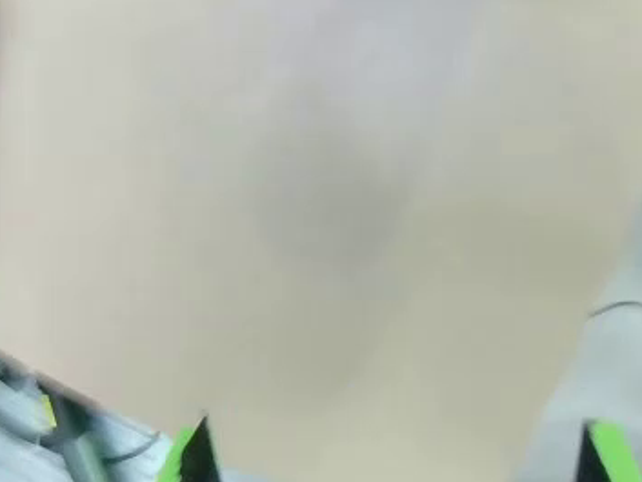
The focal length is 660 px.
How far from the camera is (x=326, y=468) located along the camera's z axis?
443 millimetres

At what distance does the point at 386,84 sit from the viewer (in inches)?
13.72

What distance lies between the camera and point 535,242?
352 mm

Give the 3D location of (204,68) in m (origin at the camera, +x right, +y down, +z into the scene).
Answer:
(-0.069, -0.101, 0.375)

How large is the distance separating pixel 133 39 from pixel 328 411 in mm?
268

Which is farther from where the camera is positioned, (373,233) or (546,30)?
(373,233)

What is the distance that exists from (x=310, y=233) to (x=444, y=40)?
13.6 centimetres

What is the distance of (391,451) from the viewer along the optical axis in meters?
0.42

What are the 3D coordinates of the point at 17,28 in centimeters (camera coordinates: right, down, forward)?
(-20.9, -14.4, 40.3)

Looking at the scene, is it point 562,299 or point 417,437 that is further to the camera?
point 417,437

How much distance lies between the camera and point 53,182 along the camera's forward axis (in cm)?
43.3

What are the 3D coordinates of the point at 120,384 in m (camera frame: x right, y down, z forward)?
(-0.152, 0.106, 0.474)

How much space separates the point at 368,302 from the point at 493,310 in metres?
0.07

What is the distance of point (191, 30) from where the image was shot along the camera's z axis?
37.0 cm

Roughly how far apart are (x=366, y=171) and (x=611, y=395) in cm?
115.4

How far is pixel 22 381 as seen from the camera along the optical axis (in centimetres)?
70.8

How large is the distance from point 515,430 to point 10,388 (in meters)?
0.60

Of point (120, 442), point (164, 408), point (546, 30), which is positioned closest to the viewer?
point (546, 30)

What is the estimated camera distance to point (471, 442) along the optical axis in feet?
1.32

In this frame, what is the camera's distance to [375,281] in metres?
0.39

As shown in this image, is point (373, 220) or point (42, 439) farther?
point (42, 439)

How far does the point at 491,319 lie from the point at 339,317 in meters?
0.09

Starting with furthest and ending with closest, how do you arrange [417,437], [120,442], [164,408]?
[120,442] > [164,408] > [417,437]
